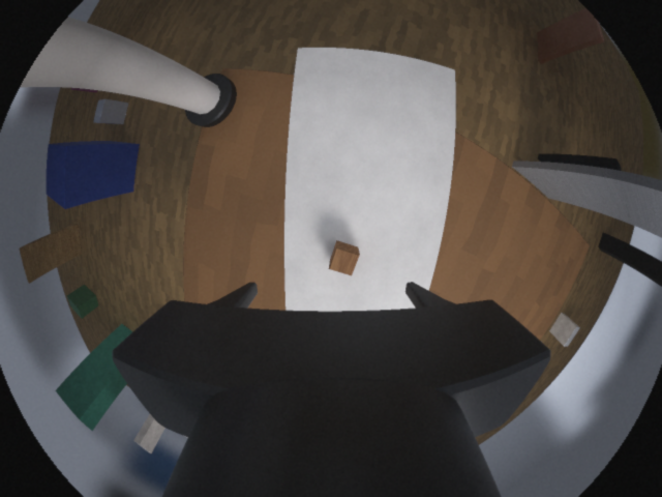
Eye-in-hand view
**Question:** Next, the distance between the block at pixel column 343, row 258 and point column 154, row 296. Give it in mm.
**Answer:** 1984

**Question:** Find out if point column 134, row 214 is farther than 2700 mm from the camera
True or false?
**Answer:** false

**Question:** depth of point column 349, row 229
Give it in mm.
**Answer:** 318

**Question:** Say the depth of the block at pixel column 343, row 258. Give it in mm.
**Answer:** 296

**Question:** When you look at this photo, can you tell me which of the two, point column 154, row 296 or point column 460, row 125, is positioned farther away from the camera that took it?
**Answer:** point column 154, row 296

